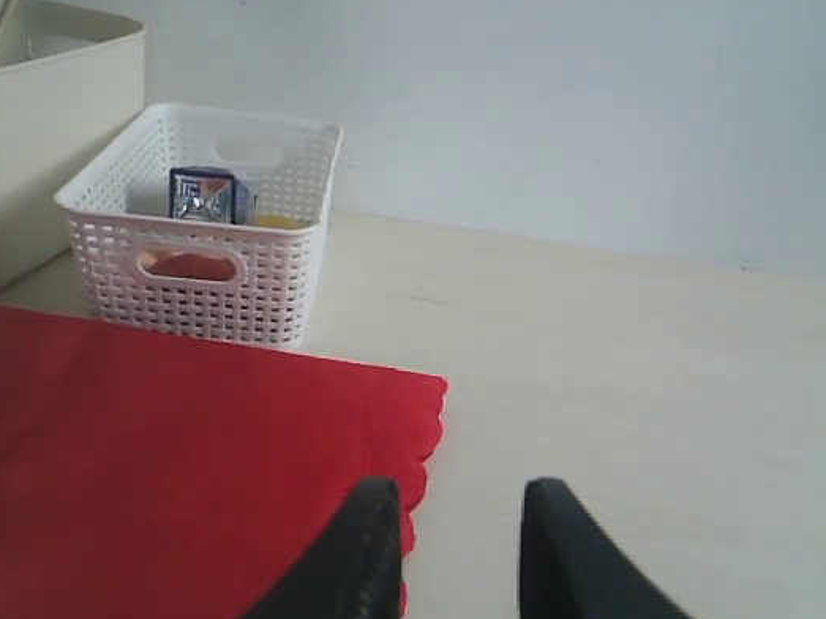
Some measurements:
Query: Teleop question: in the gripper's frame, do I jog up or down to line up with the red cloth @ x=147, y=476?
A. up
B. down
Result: B. down
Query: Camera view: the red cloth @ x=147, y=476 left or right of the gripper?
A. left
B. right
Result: A. left
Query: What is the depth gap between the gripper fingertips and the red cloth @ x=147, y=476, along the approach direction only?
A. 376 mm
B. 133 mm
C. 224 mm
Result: C. 224 mm
